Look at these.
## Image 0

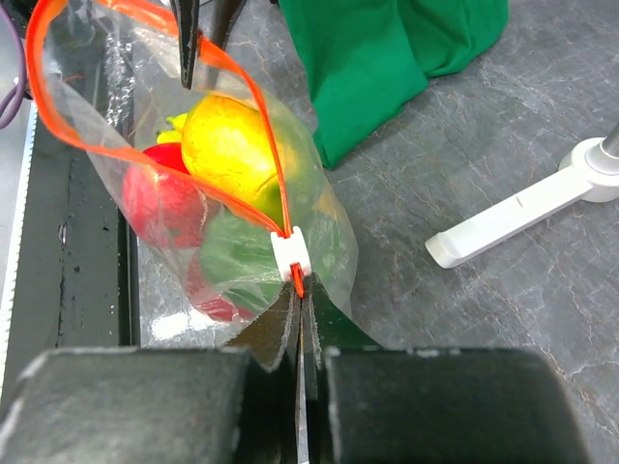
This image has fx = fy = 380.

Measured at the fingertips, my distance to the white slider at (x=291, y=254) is 0.013 m.
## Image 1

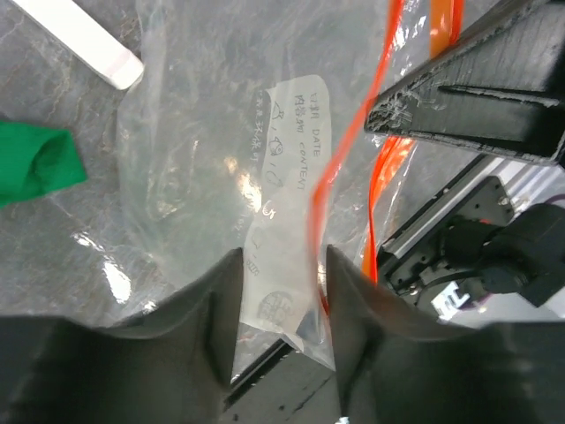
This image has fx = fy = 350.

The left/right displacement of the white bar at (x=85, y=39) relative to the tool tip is 0.154 m left.
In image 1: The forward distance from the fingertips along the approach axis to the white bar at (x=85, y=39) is 0.191 m.
